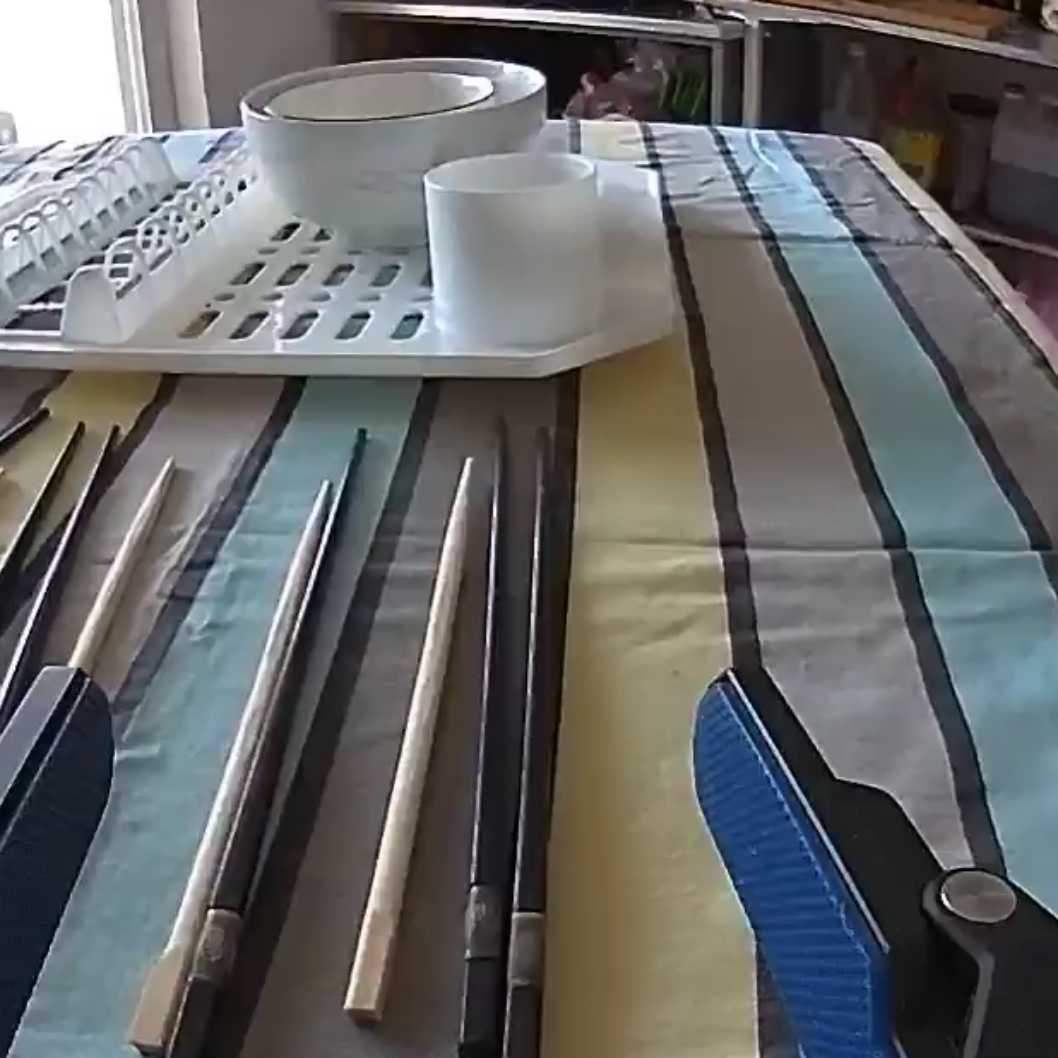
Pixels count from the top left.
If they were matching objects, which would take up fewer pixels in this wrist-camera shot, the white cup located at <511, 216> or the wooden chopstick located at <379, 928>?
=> The white cup
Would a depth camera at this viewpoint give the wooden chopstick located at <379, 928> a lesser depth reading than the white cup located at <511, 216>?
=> Yes
